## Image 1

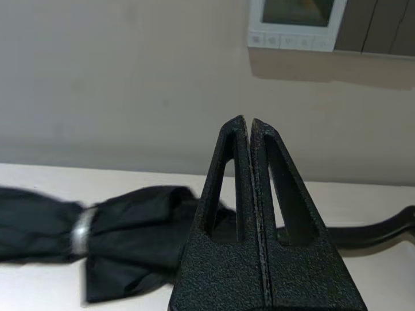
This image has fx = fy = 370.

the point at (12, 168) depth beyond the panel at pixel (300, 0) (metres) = 0.139
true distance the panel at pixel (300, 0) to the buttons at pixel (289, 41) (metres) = 0.039
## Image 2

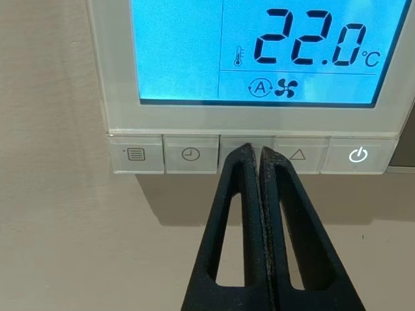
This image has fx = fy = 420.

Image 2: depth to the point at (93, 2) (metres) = 0.097
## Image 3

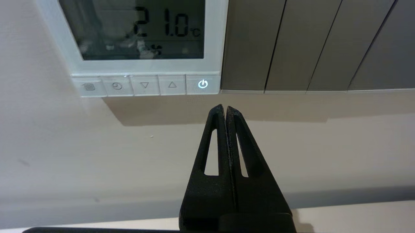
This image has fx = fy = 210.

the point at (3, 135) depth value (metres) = 0.169
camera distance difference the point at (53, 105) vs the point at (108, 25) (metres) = 0.051
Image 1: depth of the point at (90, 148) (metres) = 0.484
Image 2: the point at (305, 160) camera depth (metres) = 0.129
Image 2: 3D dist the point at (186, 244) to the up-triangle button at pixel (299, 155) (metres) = 0.076
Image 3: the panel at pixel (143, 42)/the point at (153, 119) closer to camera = panel at pixel (143, 42)
